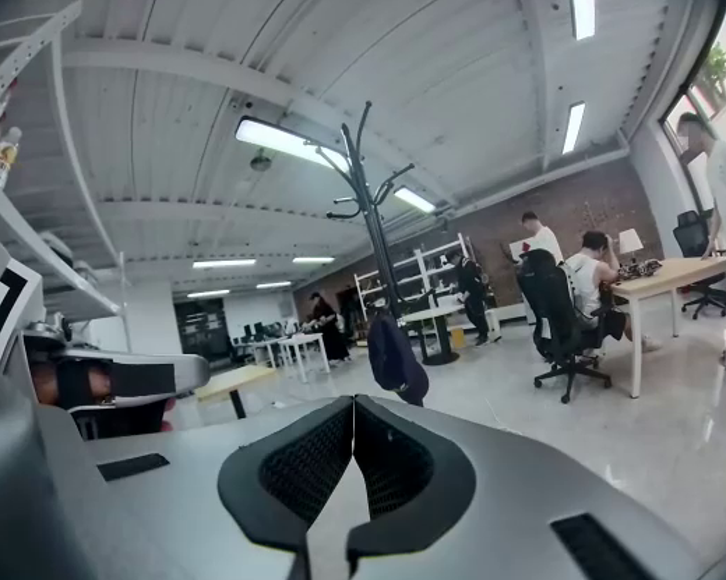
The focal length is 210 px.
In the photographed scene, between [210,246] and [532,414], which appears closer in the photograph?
[532,414]

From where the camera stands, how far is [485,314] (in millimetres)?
3235

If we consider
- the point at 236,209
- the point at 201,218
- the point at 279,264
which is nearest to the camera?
the point at 201,218

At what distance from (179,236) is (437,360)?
454.8 centimetres

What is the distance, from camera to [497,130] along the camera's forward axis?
2220 millimetres

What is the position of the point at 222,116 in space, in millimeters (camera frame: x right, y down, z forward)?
(-1181, -1515, 1302)

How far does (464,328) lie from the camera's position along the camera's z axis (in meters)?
3.84

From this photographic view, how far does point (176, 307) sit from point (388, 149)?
564.1 cm

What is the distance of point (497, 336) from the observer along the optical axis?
311.7 cm

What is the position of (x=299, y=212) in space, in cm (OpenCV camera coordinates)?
(-110.1, -136.6, 348.7)

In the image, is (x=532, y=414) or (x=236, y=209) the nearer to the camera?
(x=532, y=414)

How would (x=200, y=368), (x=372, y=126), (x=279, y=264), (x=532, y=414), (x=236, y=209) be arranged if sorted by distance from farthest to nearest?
(x=279, y=264) > (x=236, y=209) > (x=372, y=126) > (x=532, y=414) > (x=200, y=368)

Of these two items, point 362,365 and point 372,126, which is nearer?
point 372,126

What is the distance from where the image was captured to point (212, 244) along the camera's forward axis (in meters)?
3.13

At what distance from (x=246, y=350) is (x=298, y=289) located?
2.16m

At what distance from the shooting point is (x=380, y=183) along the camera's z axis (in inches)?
126.21

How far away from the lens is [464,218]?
4.19 metres

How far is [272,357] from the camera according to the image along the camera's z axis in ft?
15.35

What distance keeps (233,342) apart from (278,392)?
2.52 meters

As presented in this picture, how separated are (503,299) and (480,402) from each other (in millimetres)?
2851

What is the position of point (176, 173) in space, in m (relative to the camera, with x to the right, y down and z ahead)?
(-2.005, -1.295, 1.656)

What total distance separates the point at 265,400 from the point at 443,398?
247.1 cm

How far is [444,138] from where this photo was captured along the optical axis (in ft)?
7.68
